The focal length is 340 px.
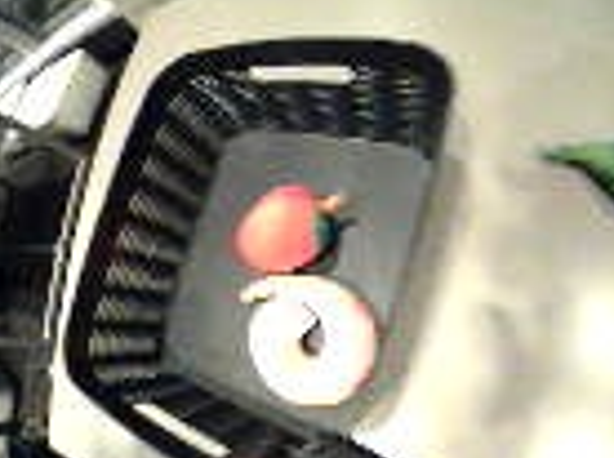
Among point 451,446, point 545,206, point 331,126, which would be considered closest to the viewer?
point 451,446

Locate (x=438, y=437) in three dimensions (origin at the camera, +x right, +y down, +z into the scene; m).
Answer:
(0.130, 0.185, 0.262)

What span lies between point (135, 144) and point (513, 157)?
38.8 cm

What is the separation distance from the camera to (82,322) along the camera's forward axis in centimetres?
28.5

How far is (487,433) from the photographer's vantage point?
0.823 ft

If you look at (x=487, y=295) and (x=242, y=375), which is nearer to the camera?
(x=487, y=295)

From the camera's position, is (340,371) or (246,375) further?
(246,375)

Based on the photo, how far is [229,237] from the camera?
0.400m

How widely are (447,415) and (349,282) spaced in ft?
0.528

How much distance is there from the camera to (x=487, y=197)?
0.329 meters

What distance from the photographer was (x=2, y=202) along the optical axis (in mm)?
2038

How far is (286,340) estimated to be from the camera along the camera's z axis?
0.305 meters

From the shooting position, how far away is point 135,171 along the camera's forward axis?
33.4 centimetres

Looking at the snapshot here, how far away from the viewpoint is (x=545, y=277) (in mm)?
285

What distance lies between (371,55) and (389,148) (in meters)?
0.119

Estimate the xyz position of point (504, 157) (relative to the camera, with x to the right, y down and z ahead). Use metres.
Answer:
(0.205, -0.084, 0.336)

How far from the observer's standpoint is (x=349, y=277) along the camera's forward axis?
340 millimetres

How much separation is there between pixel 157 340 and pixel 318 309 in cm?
22.7

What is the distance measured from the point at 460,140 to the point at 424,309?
186mm

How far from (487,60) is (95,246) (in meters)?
0.489

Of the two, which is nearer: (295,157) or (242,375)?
(242,375)

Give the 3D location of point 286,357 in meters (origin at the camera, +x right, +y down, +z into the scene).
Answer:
(-0.017, 0.118, 0.294)

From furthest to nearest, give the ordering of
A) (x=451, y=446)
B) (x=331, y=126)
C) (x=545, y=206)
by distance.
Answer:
(x=331, y=126), (x=545, y=206), (x=451, y=446)
